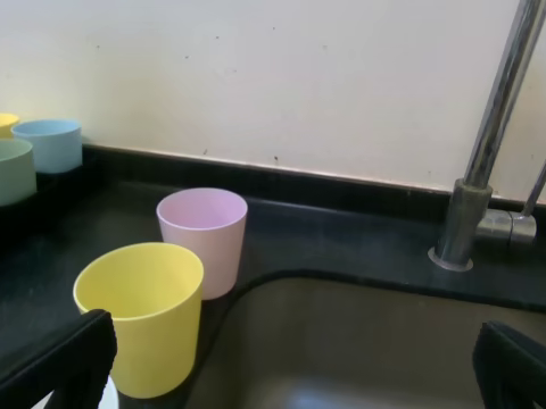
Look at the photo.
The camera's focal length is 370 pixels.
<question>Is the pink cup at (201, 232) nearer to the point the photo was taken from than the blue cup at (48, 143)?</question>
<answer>yes</answer>
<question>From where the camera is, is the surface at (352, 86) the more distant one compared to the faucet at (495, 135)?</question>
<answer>yes</answer>
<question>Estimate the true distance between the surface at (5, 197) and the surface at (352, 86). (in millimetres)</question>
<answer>Approximately 399 mm.</answer>
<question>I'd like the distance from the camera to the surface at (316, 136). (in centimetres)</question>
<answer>Its depth is about 47.8 cm.</answer>
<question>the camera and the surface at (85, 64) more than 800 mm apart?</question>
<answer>no</answer>
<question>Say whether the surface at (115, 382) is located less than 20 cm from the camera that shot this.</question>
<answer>no</answer>
